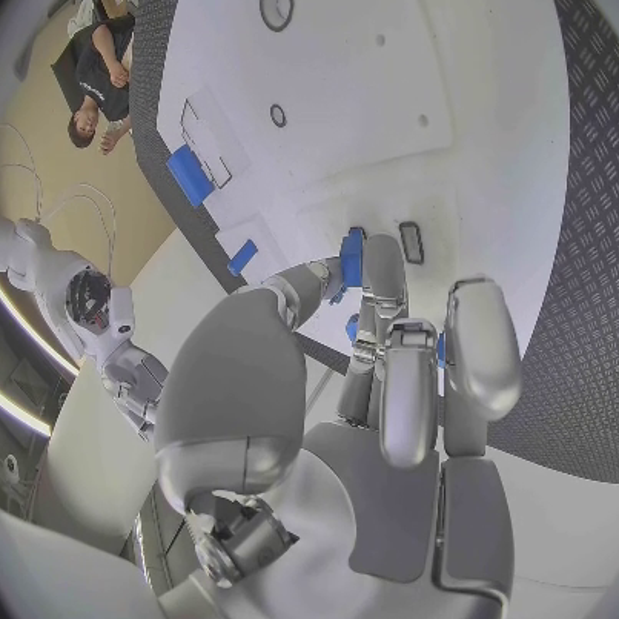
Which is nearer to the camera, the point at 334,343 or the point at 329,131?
the point at 329,131

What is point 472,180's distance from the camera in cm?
6.7

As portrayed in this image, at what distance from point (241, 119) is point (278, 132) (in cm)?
3.9

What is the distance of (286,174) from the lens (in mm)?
137

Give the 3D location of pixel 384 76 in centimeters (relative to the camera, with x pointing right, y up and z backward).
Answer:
(2.9, 7.8, -6.2)

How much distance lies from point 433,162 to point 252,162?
135mm

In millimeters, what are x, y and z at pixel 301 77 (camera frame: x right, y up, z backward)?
(-6, 96, -83)

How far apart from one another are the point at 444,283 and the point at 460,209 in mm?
43

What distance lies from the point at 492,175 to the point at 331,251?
0.119m

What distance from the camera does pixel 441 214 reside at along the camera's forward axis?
0.087 meters

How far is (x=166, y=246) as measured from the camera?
1052 millimetres

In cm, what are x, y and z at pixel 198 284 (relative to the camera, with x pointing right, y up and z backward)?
(-65.5, 11.4, -114.4)

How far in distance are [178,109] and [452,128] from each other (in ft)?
0.832

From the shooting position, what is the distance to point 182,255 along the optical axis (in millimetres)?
1097

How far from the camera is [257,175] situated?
6.28 inches

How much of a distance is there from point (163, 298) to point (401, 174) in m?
1.318

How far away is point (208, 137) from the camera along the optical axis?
0.141 meters

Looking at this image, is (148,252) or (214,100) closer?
(214,100)

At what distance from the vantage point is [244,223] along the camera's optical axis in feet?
0.704

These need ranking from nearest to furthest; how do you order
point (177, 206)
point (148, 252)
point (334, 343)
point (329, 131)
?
point (329, 131) < point (334, 343) < point (177, 206) < point (148, 252)

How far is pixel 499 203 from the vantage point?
0.064 m

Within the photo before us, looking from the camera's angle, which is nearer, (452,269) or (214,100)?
(452,269)

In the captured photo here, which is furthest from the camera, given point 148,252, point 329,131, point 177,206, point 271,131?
point 148,252
